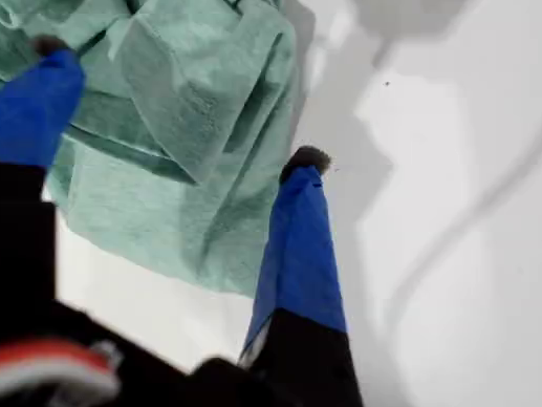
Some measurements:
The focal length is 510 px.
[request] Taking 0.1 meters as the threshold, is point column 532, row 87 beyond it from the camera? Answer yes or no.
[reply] Yes
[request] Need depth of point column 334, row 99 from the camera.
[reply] Roughly 0.219 meters from the viewpoint.
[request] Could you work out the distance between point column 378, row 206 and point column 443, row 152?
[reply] 0.036 meters
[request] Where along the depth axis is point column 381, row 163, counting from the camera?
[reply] Close to 0.220 meters.
